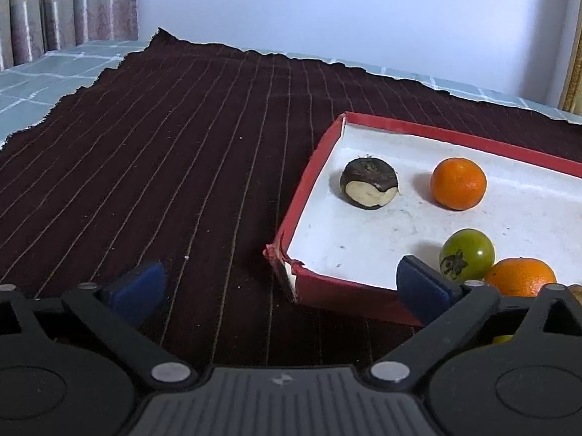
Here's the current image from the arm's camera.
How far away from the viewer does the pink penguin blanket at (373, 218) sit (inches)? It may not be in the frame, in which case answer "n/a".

n/a

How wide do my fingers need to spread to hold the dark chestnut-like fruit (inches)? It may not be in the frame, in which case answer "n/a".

1.6 in

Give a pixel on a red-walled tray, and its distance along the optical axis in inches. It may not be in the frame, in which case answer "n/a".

(320, 154), 10.4 in

